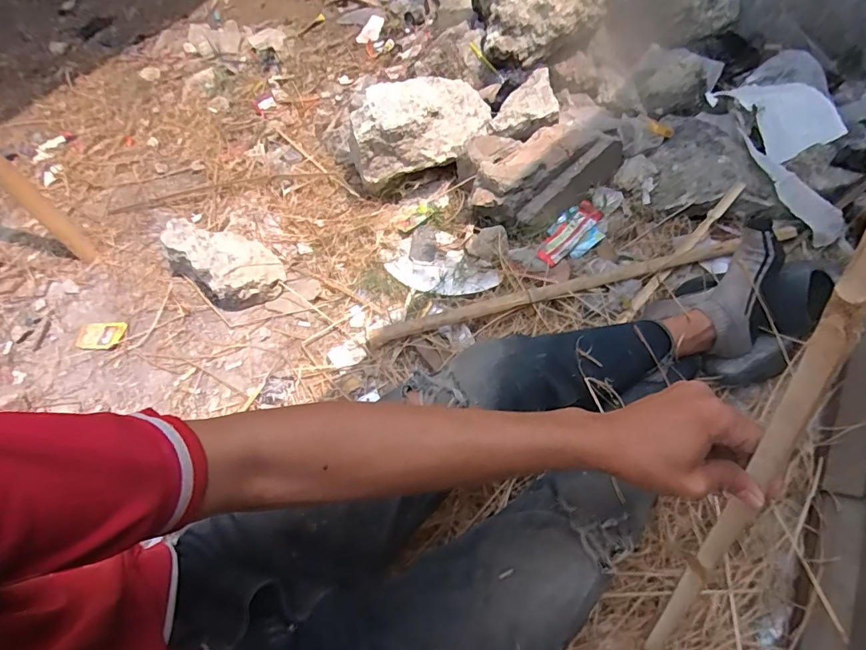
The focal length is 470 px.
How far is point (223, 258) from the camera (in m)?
1.04
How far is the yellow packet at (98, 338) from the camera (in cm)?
106.6
